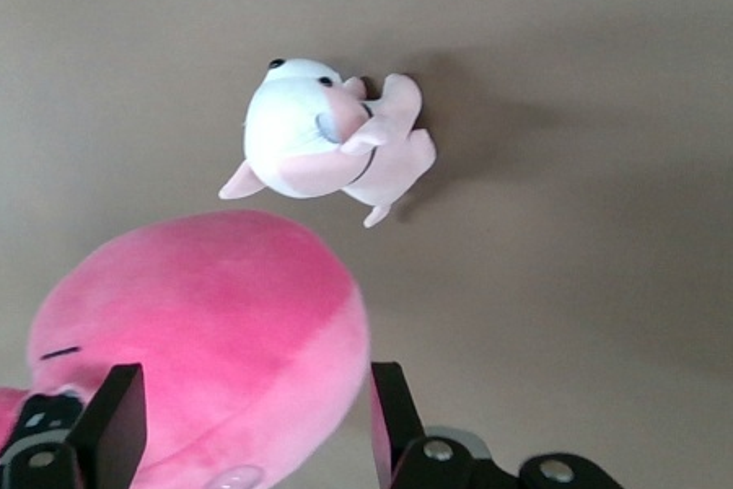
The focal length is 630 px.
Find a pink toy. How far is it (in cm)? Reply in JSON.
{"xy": [237, 312], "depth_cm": 19.3}
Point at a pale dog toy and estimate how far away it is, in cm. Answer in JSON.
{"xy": [316, 140], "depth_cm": 46.8}
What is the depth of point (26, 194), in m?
1.091
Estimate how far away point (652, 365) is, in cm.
52.4
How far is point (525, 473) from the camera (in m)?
0.105
